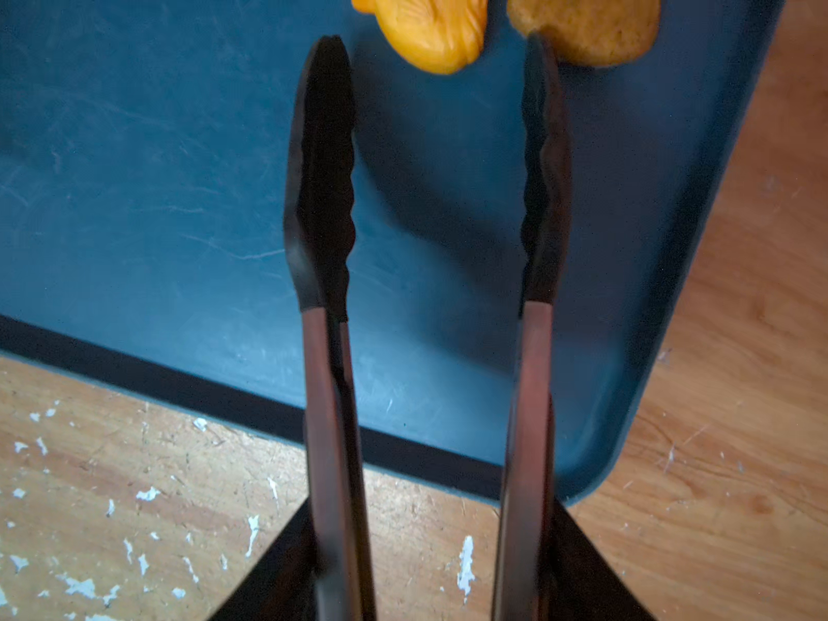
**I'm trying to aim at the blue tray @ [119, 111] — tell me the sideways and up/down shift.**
12.7 centimeters to the left, 9.0 centimeters up.

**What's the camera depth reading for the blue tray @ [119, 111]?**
14.0 centimeters.

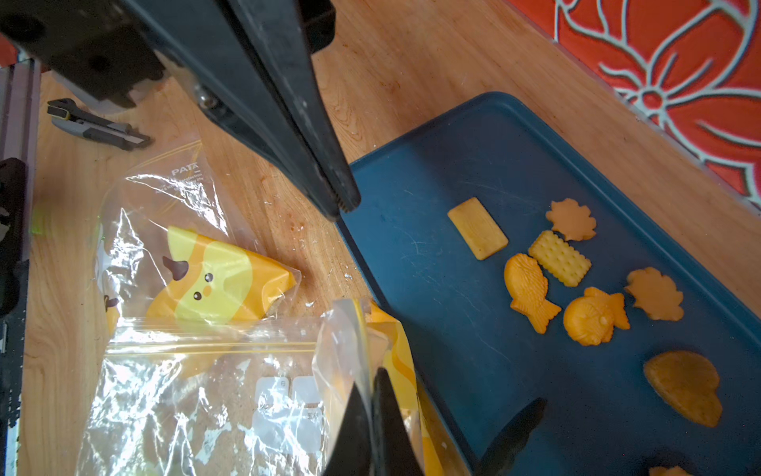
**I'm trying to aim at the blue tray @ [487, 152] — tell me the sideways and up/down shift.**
13.3 centimeters to the right, 2.6 centimeters up.

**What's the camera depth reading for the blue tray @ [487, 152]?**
31.4 centimeters.

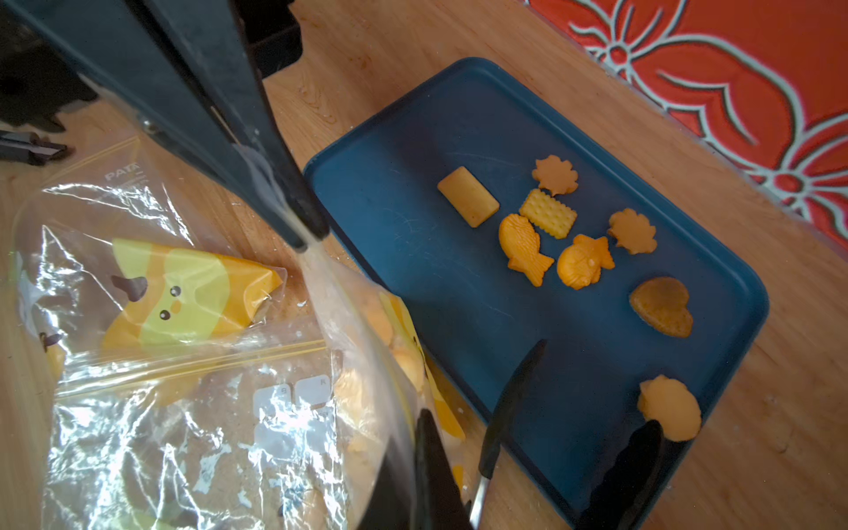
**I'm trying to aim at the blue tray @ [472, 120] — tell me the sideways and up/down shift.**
6.2 centimeters to the right, 6.8 centimeters up.

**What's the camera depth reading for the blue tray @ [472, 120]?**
33.5 centimeters.

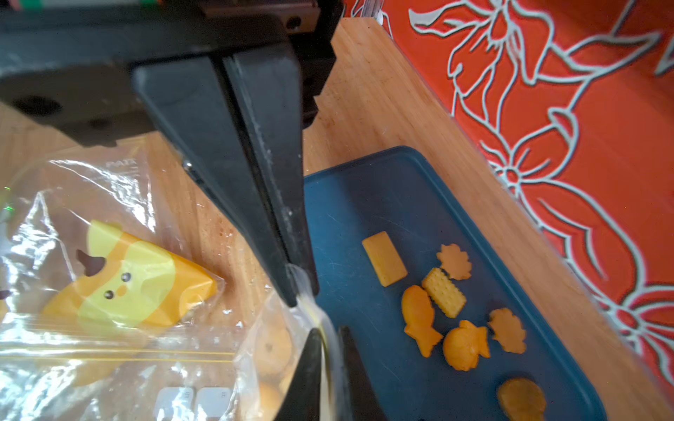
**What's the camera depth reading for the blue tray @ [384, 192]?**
34.0 centimeters.

